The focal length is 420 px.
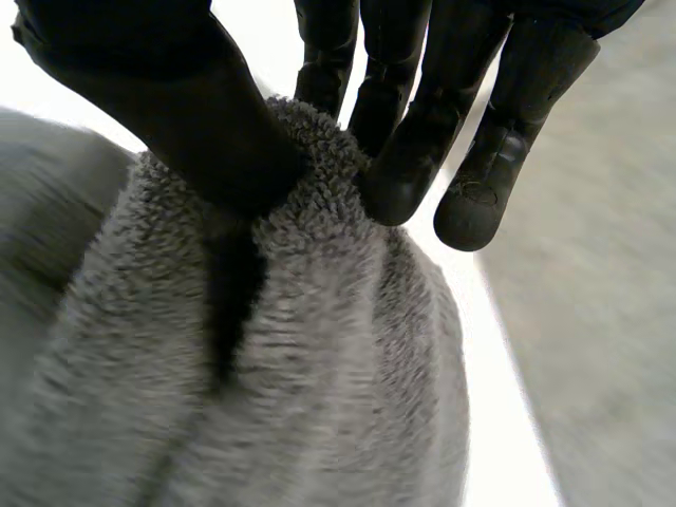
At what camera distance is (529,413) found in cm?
59.2

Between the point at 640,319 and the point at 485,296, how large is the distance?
0.690 feet

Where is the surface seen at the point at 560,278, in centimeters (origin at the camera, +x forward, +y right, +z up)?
(62.6, 34.2, -4.3)

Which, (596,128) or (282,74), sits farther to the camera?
(596,128)

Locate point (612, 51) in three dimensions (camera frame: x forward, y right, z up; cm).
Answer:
(69.4, 46.8, 33.5)

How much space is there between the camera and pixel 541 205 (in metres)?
0.681

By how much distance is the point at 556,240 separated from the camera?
2.123 ft

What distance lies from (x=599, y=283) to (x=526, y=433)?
23.8cm

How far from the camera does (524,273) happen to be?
0.662 meters

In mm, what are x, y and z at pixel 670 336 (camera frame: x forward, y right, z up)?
(524, 427, -110)

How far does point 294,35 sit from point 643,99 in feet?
1.786

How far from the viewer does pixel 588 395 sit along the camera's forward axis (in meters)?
0.556

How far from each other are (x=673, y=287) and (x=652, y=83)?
1.068 ft

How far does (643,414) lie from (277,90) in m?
0.582

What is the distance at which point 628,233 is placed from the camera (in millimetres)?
589

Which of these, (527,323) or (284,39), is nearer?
(284,39)

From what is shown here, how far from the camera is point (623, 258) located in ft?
1.913

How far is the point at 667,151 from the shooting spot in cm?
59.4

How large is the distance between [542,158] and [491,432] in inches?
18.15

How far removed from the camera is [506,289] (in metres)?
0.669
